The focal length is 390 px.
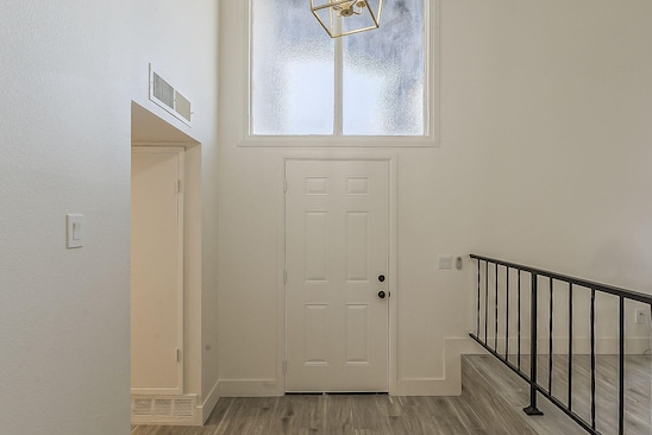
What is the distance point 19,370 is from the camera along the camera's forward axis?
1.15m

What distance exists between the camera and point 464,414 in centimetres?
306

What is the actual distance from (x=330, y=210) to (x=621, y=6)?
327cm

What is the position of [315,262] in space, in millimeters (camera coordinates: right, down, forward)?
(-88, 407, 3538)

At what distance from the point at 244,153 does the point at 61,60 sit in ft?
7.28

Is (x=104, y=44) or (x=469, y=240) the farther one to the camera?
(x=469, y=240)

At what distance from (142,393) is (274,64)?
301 centimetres

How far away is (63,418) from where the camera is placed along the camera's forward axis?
136 centimetres

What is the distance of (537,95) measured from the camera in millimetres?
3492

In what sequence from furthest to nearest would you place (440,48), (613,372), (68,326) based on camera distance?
(440,48), (613,372), (68,326)

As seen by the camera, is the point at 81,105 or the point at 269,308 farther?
the point at 269,308

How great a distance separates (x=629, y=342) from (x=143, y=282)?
4.17m

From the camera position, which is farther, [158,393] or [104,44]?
[158,393]

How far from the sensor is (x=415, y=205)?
3.50m

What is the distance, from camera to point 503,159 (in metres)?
3.50

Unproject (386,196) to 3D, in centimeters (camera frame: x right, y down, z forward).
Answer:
(55, -19, 352)

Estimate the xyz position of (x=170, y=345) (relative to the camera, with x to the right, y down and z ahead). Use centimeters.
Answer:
(-119, 99, 303)

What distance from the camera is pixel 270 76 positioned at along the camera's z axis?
3.66m

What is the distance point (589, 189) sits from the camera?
3.45 meters

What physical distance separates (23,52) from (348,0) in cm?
133

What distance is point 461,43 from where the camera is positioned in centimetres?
351

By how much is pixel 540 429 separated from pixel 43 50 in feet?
9.23

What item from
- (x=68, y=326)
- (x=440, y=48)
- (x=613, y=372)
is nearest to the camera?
(x=68, y=326)
